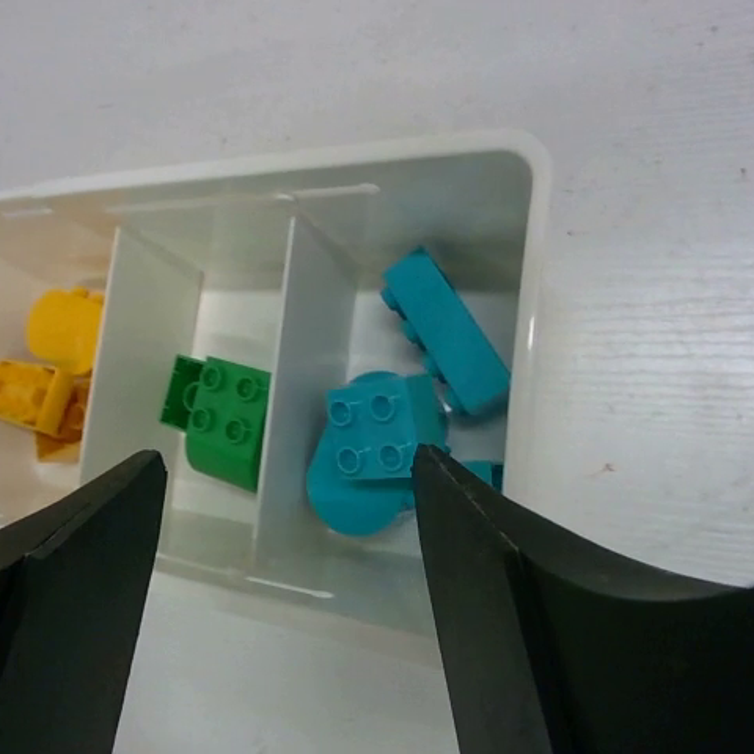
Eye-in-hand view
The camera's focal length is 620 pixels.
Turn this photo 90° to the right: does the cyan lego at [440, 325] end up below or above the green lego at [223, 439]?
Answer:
below
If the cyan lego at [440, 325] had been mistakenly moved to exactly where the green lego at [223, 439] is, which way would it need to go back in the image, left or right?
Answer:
right
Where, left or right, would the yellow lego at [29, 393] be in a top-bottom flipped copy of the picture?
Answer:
left
